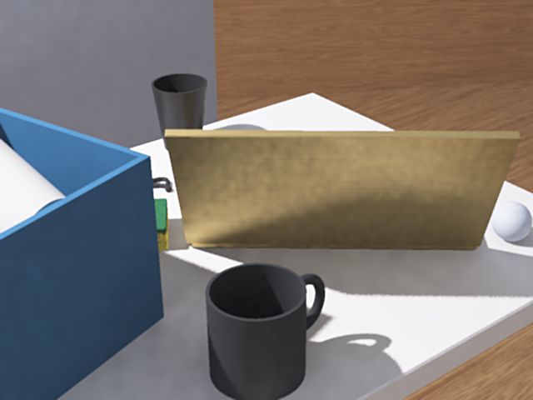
> Would you say the cup near <180, 103> lies more than 1.6 m from where the camera is?
no
> What's the distance from my viewpoint to the laptop near <338, 187>? Tell me briefly.
Roughly 0.829 m from the viewpoint.
> Check if pixel <52, 329> is closer to camera than the ball near <511, 221>.
yes
> What's farther from the viewpoint: pixel <13, 324> or pixel <201, 33>? Answer in a sentence.
I think pixel <201, 33>.
> Which is nearer in depth, pixel <291, 118> or pixel <260, 389>? Answer in a sentence.
That's pixel <260, 389>.
> How far is the mug near <262, 343> from the cup near <180, 103>? Tell me briefly.
Roughly 0.476 m in a straight line.
> How far is pixel <326, 172> away from the ball near <511, 221>? Answer in a sentence.
I get 0.234 m.
